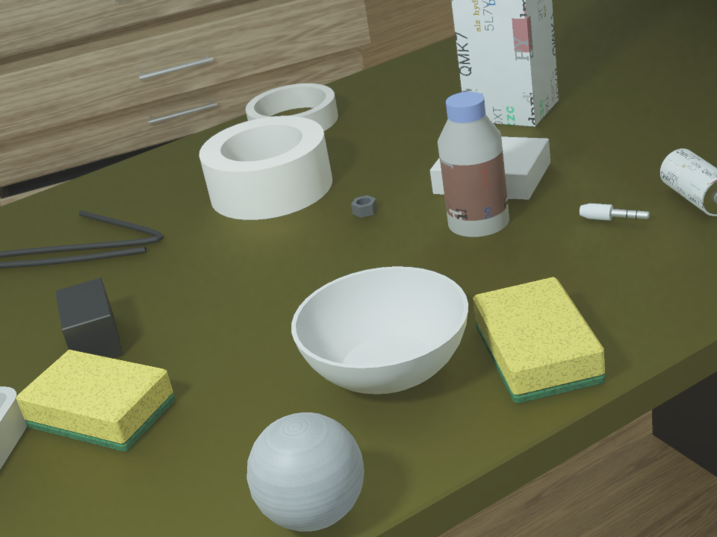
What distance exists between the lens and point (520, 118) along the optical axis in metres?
1.048

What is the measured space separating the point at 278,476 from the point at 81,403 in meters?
0.194

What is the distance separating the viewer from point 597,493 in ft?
5.707

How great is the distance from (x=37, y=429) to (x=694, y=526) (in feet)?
3.894

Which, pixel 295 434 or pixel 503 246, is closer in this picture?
pixel 295 434

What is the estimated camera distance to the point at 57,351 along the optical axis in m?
0.836

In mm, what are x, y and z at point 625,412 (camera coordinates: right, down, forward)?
(171, 92, 702)

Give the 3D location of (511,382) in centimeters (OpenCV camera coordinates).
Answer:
(9.7, 7.3, 69.3)

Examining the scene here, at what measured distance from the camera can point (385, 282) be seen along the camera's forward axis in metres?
0.780

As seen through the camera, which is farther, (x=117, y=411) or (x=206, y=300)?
(x=206, y=300)

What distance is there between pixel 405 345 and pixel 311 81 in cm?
185.1

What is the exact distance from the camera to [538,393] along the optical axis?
2.284ft

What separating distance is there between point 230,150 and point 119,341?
0.272m

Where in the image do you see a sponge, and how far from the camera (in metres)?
(96, 400), 0.726 metres

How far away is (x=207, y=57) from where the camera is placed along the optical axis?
7.570 ft

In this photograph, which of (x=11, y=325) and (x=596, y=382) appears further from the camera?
(x=11, y=325)

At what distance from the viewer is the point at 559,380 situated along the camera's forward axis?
0.694 m

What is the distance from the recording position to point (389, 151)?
3.447 ft
